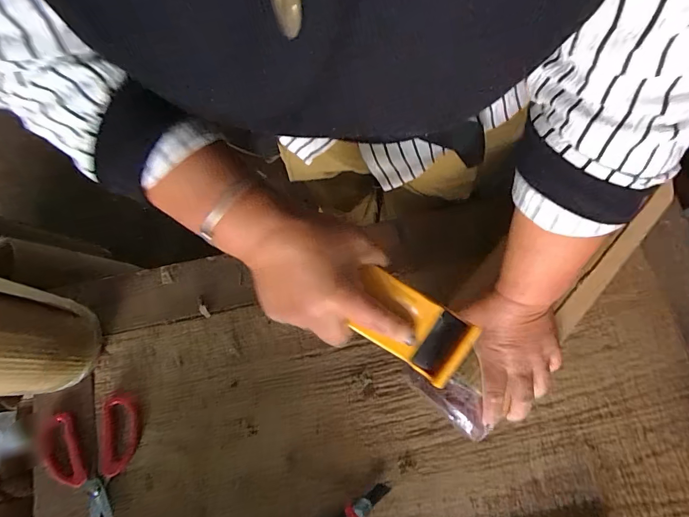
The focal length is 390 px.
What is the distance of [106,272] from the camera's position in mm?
1139

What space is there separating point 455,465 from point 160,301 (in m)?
0.471

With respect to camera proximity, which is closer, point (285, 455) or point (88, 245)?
point (285, 455)

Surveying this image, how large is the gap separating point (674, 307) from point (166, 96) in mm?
674

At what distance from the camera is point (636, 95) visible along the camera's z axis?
232 mm

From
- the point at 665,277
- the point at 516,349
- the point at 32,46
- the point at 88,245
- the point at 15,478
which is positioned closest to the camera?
the point at 32,46

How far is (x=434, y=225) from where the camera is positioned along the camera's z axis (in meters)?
0.631

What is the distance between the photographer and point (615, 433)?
1.619 feet

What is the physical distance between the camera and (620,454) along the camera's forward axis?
486mm

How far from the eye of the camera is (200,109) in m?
0.266

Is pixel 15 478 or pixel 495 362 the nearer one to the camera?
pixel 495 362

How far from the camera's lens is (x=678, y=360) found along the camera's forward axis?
518mm

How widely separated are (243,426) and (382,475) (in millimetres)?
195

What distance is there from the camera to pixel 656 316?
0.537 metres

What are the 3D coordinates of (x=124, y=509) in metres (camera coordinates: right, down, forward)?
(-0.276, 0.316, 0.472)

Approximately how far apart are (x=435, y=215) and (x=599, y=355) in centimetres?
30.6

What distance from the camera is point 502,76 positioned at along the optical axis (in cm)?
20.1

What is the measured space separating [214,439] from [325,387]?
16.2cm

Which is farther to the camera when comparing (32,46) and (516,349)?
(516,349)

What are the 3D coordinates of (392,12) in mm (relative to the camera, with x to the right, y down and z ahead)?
(20, -104, 169)

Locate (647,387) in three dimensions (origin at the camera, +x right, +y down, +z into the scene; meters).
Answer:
(0.406, 0.174, 0.509)

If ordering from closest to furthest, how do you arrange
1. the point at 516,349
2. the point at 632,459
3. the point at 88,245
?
the point at 516,349
the point at 632,459
the point at 88,245

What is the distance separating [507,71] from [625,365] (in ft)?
1.642
